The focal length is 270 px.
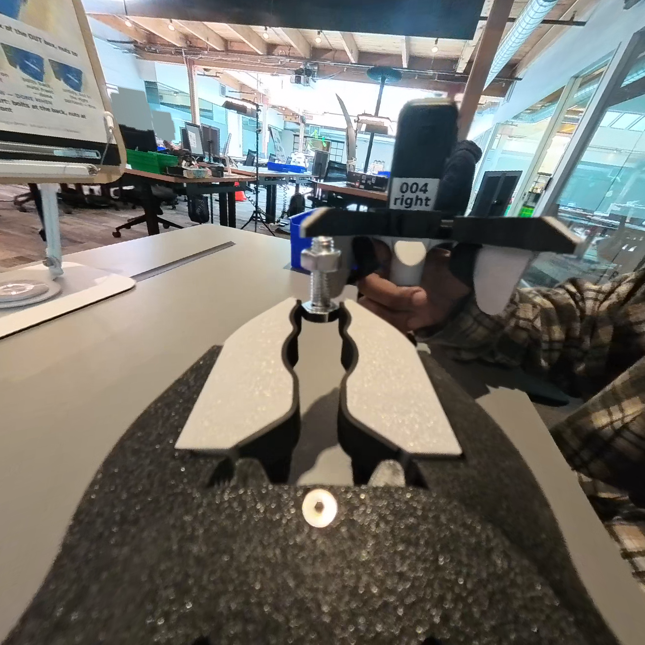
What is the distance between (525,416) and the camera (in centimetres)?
29.3

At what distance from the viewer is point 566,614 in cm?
4.1

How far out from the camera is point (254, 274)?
53.2cm

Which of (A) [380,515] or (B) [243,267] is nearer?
(A) [380,515]

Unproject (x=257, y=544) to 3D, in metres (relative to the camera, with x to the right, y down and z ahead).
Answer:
(-0.011, 0.037, 0.045)

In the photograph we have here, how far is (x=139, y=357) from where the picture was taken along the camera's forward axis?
0.288 m

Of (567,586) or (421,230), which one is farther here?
(421,230)

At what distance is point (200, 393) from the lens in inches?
2.99

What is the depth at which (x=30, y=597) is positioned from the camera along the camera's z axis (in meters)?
0.133

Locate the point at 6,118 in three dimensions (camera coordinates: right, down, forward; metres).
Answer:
(-0.324, -0.210, 0.278)

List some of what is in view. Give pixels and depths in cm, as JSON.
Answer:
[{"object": "paper stand", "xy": [52, 195], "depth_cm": 35.1}, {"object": "nut", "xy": [320, 260], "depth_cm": 11.4}, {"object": "bolt", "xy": [318, 289], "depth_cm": 12.2}, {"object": "grey counter", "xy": [104, 366], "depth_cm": 27.0}]

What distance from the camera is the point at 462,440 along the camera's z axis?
2.60 inches

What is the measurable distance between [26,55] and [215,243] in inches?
15.59

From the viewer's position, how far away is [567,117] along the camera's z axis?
3.629 metres

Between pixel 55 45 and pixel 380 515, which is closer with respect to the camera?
pixel 380 515

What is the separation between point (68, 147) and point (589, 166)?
4295 millimetres

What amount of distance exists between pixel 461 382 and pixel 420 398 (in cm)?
29.5

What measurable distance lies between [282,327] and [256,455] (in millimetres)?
48
